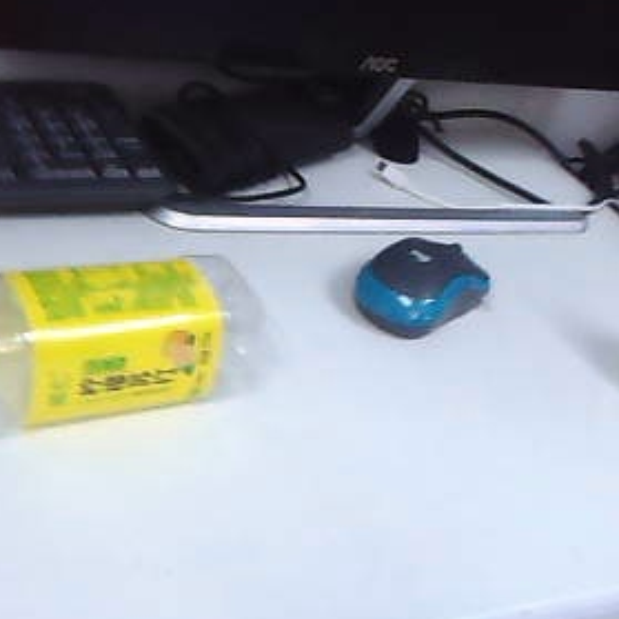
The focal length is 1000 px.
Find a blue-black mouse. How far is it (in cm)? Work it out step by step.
Pixel: (418, 285)
Edges: (395, 243), (442, 323)
Size in pixels = √((442 - 395)² + (323 - 243)²) = 93 px
Physical size ≈ 5.4 cm
Distance = focal length · physical size / size in pixels = 1000 · 5.4 / 93 = 58.1 cm
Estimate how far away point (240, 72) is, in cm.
68.9
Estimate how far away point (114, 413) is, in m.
0.45
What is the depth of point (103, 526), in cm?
39.7
